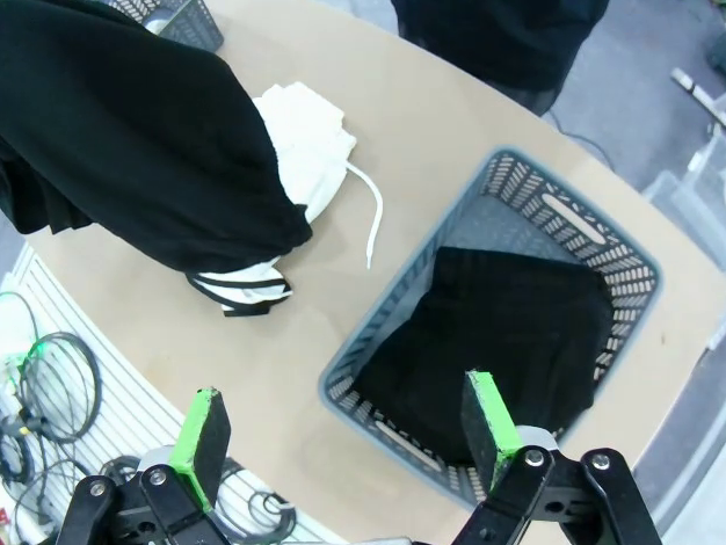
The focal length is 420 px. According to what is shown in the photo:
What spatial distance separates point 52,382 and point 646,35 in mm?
2428

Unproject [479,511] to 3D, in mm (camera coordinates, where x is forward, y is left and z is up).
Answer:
(77, -25, -51)

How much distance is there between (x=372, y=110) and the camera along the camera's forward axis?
0.526m

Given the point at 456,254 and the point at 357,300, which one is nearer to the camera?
the point at 456,254

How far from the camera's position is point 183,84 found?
20.0cm

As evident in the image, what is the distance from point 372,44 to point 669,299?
0.536 meters

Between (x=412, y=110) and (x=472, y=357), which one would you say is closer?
(x=472, y=357)

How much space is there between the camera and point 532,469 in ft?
0.283

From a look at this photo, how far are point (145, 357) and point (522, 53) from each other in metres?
0.687

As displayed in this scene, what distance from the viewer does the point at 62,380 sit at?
2.275ft

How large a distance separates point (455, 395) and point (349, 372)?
13.2 cm

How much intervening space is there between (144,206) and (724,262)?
5.907 ft

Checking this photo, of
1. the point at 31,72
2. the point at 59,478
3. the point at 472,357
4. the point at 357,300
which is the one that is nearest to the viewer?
the point at 31,72

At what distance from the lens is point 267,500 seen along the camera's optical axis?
613 millimetres

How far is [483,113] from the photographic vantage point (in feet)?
1.671

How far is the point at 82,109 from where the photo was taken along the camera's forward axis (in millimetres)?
146

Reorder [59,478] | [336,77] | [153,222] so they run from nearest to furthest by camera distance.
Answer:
[153,222]
[336,77]
[59,478]

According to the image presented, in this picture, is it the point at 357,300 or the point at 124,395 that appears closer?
the point at 357,300

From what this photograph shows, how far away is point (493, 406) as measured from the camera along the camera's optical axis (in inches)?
4.39

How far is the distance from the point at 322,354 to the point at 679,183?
1443mm

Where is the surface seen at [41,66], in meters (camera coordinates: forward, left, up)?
(0.121, 0.132, 0.086)

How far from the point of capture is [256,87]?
55.1 centimetres

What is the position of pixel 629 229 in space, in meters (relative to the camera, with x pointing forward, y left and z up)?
(0.470, -0.345, 0.058)
